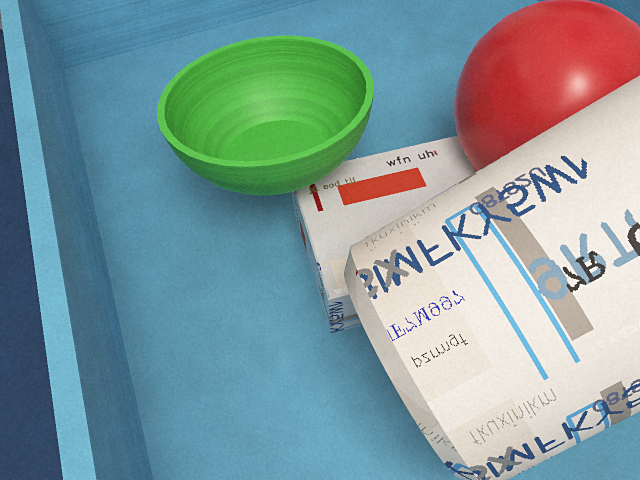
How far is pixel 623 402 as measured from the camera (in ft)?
0.547

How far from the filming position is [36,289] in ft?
0.946

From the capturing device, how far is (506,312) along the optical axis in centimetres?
16.0

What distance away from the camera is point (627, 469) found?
0.744 feet

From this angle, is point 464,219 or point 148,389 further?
point 148,389

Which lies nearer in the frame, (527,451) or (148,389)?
(527,451)

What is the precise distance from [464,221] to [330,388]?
0.346 feet

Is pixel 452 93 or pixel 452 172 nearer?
pixel 452 172

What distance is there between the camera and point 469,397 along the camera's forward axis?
0.161 meters

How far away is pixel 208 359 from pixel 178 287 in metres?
0.039

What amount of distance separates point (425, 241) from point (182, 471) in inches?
5.14

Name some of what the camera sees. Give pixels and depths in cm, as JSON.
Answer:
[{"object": "bowl", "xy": [267, 113], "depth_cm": 29.8}]

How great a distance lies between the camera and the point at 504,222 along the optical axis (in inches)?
6.60

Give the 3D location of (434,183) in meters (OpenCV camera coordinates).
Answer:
(0.049, -0.024, 0.271)

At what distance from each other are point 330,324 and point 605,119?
0.130m

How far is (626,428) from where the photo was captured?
23.5 cm

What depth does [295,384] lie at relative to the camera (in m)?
0.252

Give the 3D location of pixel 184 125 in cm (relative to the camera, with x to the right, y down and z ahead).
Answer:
(-5.9, -5.0, 27.4)
